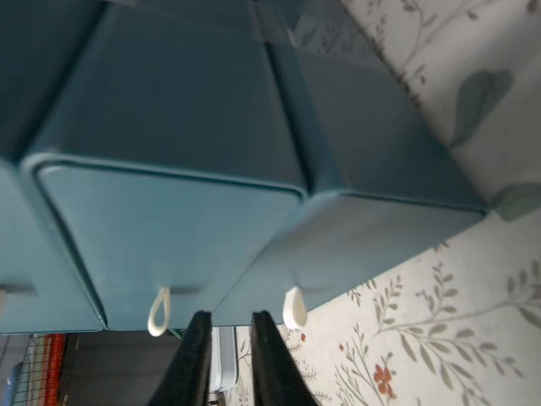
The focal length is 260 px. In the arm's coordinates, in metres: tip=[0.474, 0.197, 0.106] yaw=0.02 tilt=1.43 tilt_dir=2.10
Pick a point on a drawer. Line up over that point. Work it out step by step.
Drawer: at (163, 230)
Where the gripper would land: (428, 333)
Offset right in the picture ≈ 0.019 m (measured parallel to the ground, though from here the point appears left of the landing spot)
Offset up in the picture ≈ 0.024 m
Picture right, in the arm's axes = (cos(yaw), sin(yaw)) = (cos(0.02), sin(0.02)) = (1.000, 0.020)
Picture up, in the arm's axes = (-sin(yaw), cos(yaw)) = (-0.020, 1.000)
Move = offset right × picture right + offset up × picture up = 0.019 × (1.000, 0.020) + 0.024 × (-0.020, 1.000) = (0.019, 0.024) m
Goal = tip + move = (0.474, 0.197) + (0.019, 0.024) = (0.493, 0.221) m
Length of the move = √(0.019² + 0.024²) = 0.031 m
Lined up already (within 0.02 m)? 0.031 ≥ 0.02, so no
